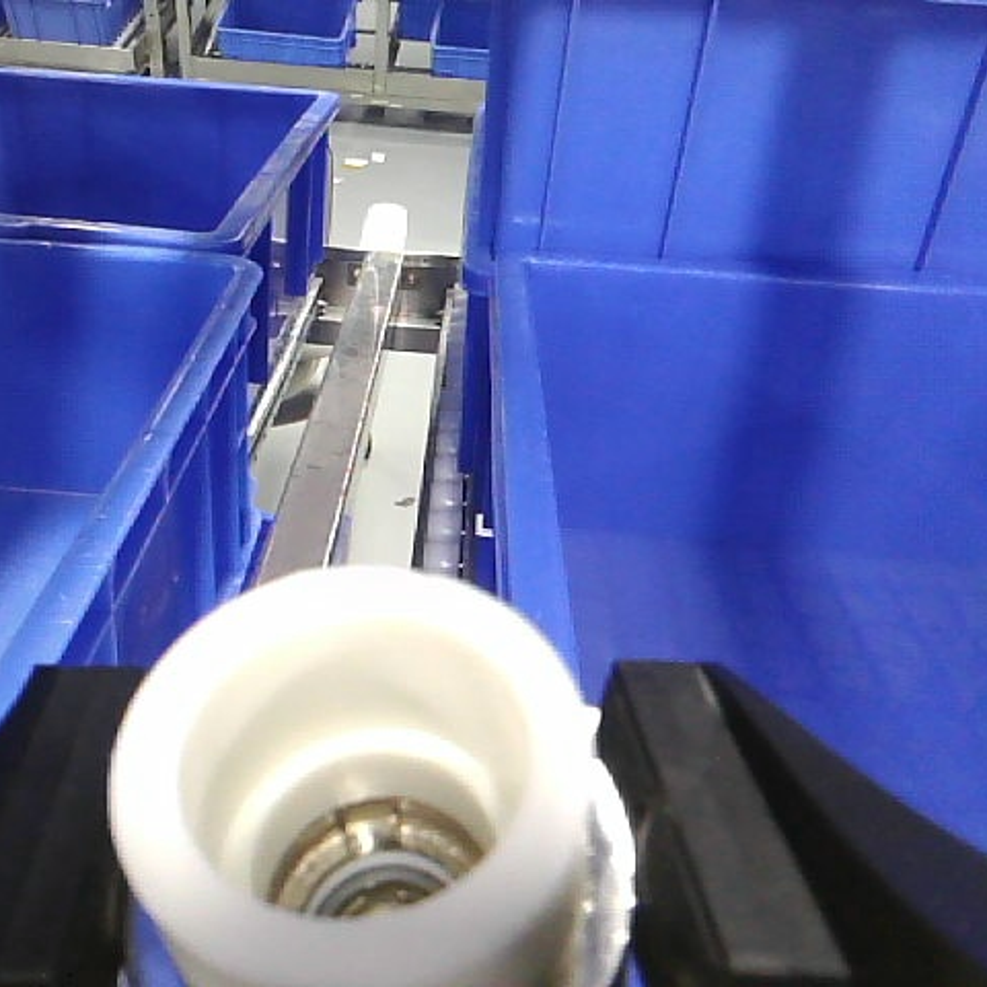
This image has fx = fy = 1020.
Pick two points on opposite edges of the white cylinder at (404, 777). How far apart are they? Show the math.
Actual span ≈ 4.2 cm
Edge pixels: (112, 777), (591, 777)
Span in pixels = 591 - 112 = 479 px
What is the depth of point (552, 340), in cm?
54.9
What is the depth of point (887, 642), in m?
0.533
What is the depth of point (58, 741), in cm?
9.6
